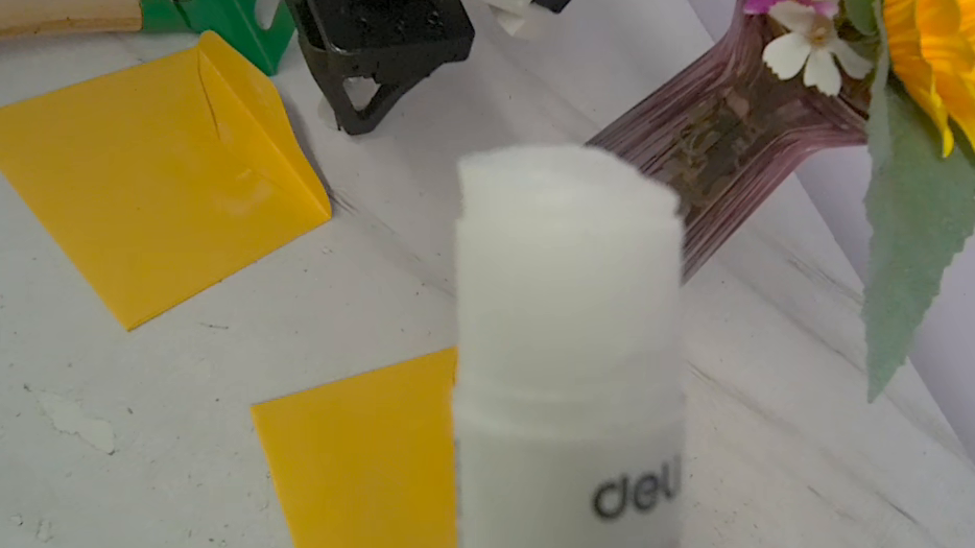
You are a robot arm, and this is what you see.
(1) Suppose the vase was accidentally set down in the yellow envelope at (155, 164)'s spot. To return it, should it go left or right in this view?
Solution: right
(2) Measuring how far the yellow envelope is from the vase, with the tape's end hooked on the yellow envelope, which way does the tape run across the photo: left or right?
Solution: right
